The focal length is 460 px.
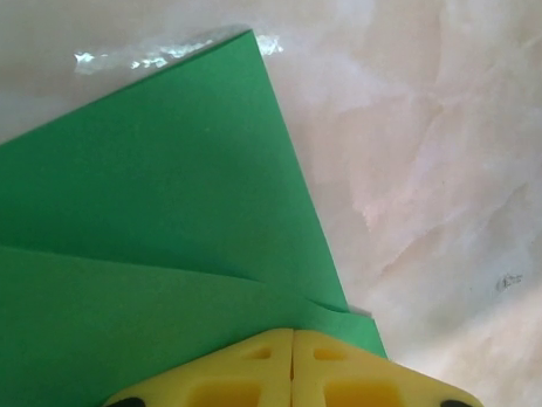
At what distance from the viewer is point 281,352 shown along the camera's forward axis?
0.262ft

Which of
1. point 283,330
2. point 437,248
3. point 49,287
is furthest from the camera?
point 437,248

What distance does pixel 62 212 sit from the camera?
64mm

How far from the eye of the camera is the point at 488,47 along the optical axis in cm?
10.2

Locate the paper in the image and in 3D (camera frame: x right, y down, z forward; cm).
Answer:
(132, 227), at (-2.1, 0.4, 7.0)

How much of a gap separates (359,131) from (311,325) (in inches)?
1.60

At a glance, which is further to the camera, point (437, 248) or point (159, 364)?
point (437, 248)

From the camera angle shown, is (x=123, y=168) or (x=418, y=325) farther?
(x=418, y=325)

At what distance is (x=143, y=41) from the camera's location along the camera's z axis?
0.207ft

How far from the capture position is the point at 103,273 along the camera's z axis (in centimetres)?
6.9

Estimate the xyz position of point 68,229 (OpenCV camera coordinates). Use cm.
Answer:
(-2.8, 0.4, 6.5)

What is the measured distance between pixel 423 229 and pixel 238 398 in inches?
2.35

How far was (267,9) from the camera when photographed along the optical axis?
71 millimetres

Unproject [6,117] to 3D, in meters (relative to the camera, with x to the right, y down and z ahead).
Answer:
(-0.033, -0.011, 0.057)

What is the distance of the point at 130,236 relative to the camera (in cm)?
7.0

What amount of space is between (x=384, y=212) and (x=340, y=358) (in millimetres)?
35

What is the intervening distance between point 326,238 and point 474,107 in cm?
4.9

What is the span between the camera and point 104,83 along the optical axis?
0.062m
